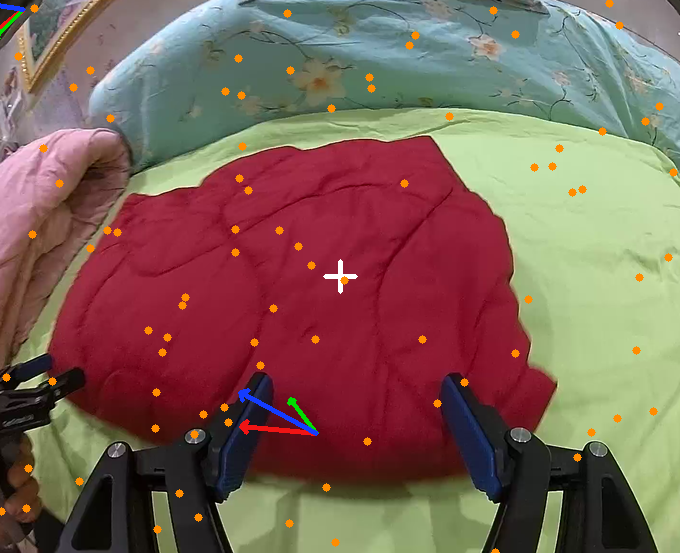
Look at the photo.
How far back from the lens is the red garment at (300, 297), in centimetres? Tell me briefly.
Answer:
15.4 cm.
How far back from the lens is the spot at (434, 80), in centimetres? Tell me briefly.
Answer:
Around 42.9 cm.
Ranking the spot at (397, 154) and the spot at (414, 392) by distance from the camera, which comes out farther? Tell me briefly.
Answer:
The spot at (397, 154) is more distant.
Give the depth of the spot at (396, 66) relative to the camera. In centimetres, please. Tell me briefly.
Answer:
About 42.1 cm.
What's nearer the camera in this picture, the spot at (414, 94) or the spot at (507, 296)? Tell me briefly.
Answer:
Looks like the spot at (507, 296).
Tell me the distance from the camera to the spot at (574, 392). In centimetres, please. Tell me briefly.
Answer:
About 13.3 cm from the camera.
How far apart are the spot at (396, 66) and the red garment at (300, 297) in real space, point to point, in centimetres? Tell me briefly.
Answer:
Estimated: 48.5 cm.
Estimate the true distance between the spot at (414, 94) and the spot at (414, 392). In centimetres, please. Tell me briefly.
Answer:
roughly 53.1 cm
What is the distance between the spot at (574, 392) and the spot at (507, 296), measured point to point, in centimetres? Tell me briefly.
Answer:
My estimate is 9.1 cm.
